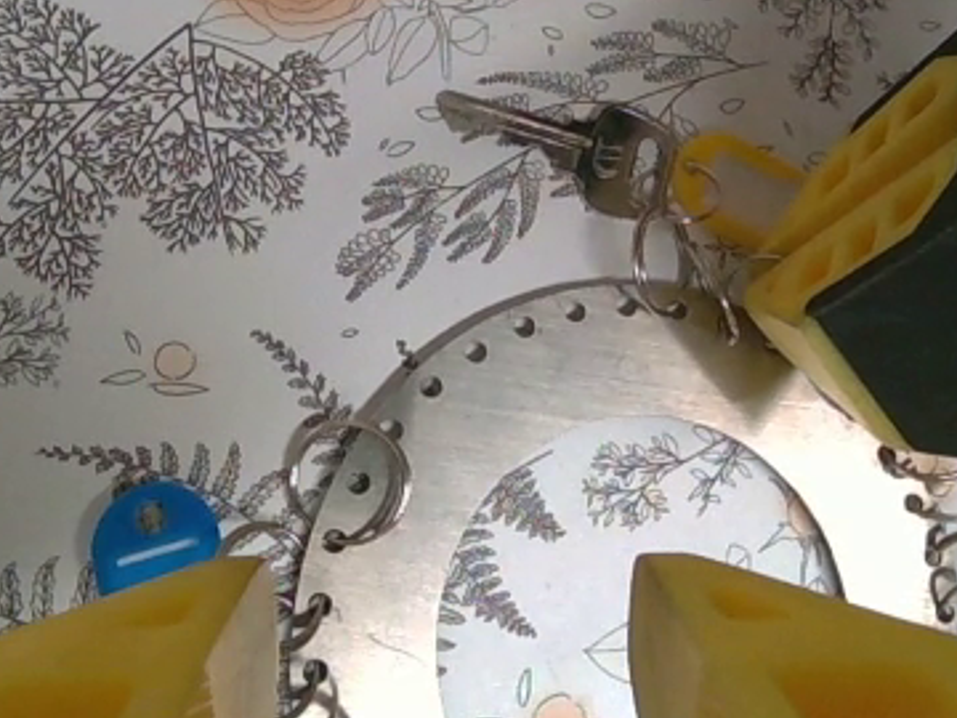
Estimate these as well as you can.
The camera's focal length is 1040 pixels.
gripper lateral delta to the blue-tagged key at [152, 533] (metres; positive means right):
-0.05
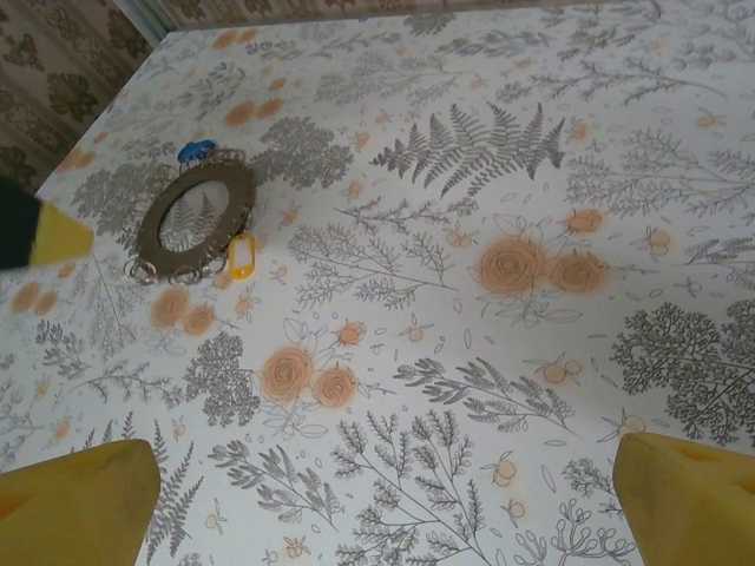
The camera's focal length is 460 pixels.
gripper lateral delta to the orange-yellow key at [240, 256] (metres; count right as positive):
-0.12
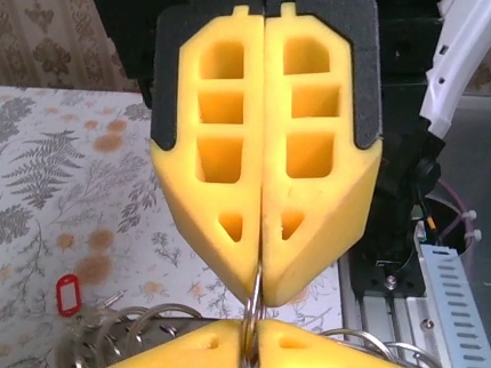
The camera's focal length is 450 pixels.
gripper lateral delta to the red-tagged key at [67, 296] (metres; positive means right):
-0.17
